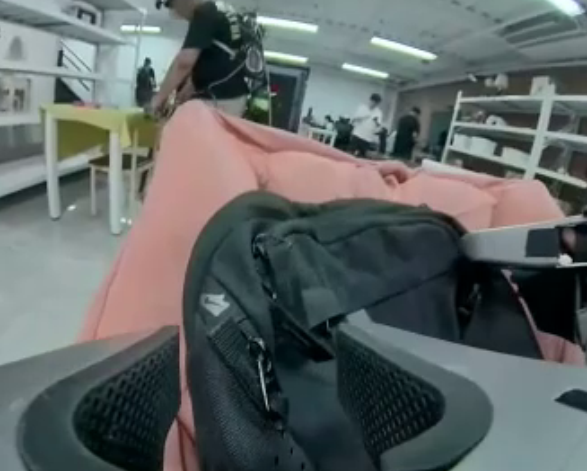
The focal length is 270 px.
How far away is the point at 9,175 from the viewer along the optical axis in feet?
4.76

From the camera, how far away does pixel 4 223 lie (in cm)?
122.0

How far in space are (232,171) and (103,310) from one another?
188mm

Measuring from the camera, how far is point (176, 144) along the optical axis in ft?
0.84

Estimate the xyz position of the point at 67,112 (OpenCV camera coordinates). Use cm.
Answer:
(-134.4, -70.4, 117.9)

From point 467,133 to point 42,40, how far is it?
803.5 centimetres

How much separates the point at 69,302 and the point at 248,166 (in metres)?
1.23

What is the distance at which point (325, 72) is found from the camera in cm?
555.5

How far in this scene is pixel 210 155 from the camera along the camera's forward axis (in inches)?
10.65

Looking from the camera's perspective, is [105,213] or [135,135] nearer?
[135,135]

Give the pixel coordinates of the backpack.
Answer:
[302, 277]

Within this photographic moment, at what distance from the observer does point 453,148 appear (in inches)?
167.41

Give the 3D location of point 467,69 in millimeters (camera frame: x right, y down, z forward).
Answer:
(3611, -3159, 4438)

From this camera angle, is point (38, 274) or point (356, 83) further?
point (356, 83)

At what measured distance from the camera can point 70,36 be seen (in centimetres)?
176.6

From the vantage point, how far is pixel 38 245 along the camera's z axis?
1.20 metres

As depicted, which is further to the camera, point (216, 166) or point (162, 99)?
point (162, 99)

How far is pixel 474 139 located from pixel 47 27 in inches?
221.18
